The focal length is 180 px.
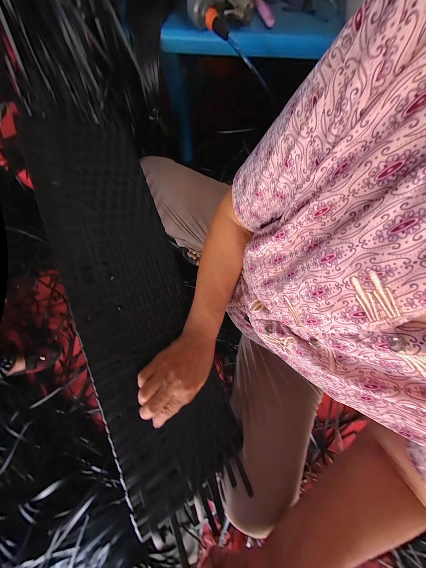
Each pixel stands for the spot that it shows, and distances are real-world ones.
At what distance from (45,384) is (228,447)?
82.4cm

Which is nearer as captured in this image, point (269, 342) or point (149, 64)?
point (269, 342)

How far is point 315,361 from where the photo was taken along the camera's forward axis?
0.209m

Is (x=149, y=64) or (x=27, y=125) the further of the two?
(x=149, y=64)

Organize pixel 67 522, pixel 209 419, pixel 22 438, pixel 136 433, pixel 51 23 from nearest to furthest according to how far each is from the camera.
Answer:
1. pixel 136 433
2. pixel 209 419
3. pixel 51 23
4. pixel 67 522
5. pixel 22 438

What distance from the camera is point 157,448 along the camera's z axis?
0.269 meters

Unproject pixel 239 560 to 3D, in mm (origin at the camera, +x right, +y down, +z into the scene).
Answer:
(36, 373, 245)

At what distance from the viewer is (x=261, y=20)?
42.2 cm

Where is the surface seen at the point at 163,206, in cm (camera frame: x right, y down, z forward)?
(-12.4, -19.3, 45.2)

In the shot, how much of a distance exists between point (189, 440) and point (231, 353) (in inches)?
18.71

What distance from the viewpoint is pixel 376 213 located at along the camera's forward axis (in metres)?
0.115

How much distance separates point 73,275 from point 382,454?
525 mm

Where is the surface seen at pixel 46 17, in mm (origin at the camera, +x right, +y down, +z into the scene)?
(-366, -586, 399)

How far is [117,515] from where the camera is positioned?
1.969ft

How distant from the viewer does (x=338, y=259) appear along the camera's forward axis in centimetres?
14.1

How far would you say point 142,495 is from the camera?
253 mm

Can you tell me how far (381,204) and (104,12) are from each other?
679mm

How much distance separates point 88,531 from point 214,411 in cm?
77.5

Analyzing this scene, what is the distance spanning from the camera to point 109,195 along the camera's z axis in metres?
0.342

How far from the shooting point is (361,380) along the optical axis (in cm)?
17.4

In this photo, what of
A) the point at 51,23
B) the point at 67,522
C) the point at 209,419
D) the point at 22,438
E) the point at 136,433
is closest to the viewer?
the point at 136,433

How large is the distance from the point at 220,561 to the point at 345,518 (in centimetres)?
18.1

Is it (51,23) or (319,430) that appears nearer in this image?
(51,23)
